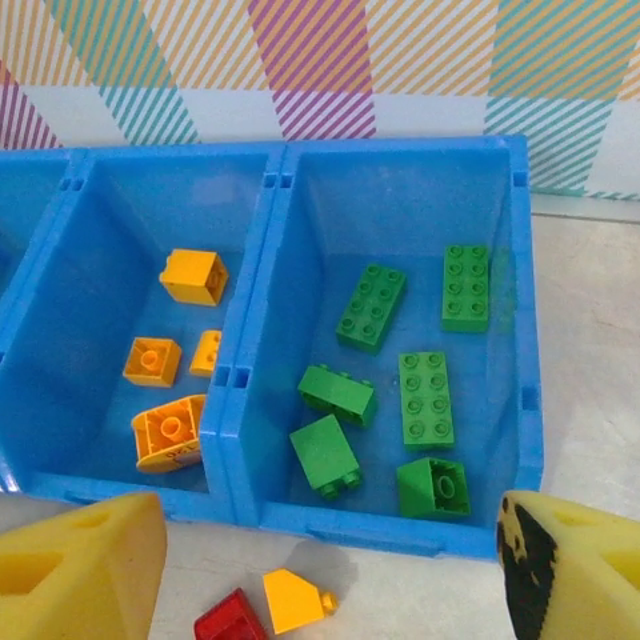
(1) How far do I need to slide sideways to line up with the long green studded brick seen at (x=463, y=312)? Tell me briefly.
Solution: 9.7 cm to the right, approximately.
(2) Current distance from fingertips to the blue bin seen at (x=388, y=203)? Tell me briefly.
Solution: Something like 30.6 cm.
(3) Project the fingertip-to-long green studded brick seen at (x=463, y=312) vector onto the approach axis: how long is it? Tell me briefly.
Solution: 26.6 cm along the approach axis.
